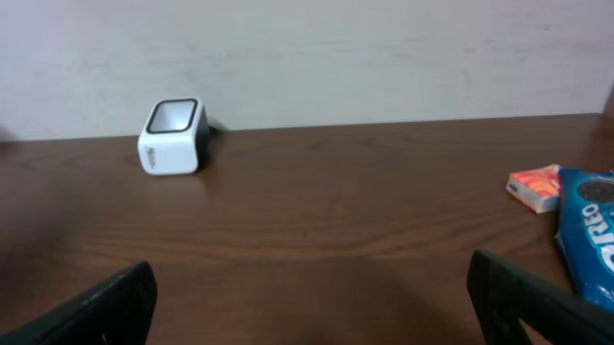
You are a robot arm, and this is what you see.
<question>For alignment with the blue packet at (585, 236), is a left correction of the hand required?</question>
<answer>No.</answer>
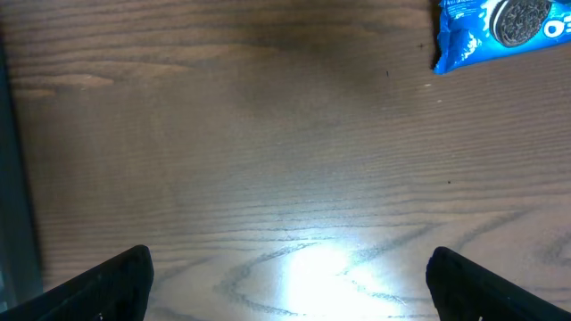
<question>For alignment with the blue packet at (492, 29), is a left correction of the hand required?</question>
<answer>No.</answer>
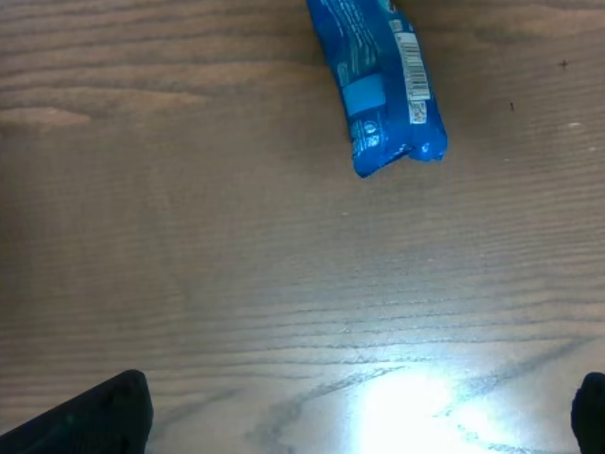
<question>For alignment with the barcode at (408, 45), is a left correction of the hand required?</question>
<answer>No.</answer>
